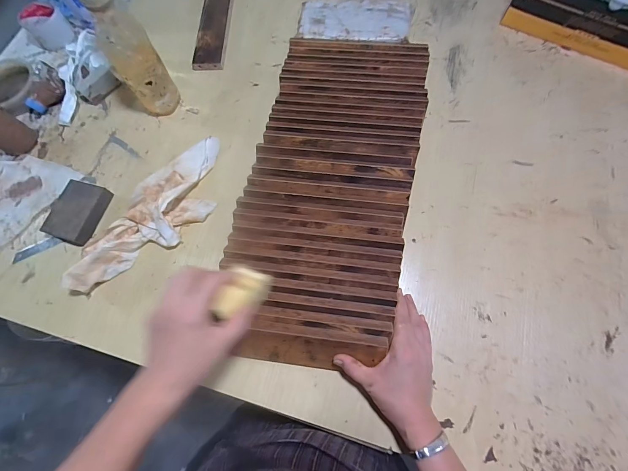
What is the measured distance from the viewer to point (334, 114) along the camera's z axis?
0.50 meters

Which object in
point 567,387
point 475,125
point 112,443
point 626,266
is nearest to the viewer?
point 112,443

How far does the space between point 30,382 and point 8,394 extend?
10.2cm

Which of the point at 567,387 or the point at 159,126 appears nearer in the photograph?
the point at 567,387

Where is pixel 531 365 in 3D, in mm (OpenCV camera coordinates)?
(296, 177, 411)

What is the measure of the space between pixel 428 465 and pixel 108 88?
31.54 inches

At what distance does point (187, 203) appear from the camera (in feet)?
1.67

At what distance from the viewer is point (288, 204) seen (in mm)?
451

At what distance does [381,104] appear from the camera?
49.2cm

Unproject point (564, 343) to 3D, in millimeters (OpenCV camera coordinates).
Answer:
(348, 150, 420)

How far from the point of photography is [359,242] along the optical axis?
424 mm

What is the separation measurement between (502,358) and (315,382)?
0.855ft

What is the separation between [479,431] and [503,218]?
30.9 cm

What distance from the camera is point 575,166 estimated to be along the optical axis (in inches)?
20.31

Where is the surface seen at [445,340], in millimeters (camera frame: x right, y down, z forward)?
(186, 148, 424)

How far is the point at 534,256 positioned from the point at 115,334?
2.134 ft

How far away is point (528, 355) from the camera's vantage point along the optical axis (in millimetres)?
415

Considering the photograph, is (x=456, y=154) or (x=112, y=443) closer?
(x=112, y=443)

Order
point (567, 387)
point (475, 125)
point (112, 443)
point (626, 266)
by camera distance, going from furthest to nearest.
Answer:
point (475, 125) → point (626, 266) → point (567, 387) → point (112, 443)

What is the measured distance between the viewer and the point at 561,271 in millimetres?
449

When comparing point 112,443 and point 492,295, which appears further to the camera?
point 492,295

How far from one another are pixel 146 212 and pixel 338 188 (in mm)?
312

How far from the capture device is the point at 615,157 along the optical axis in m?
0.53
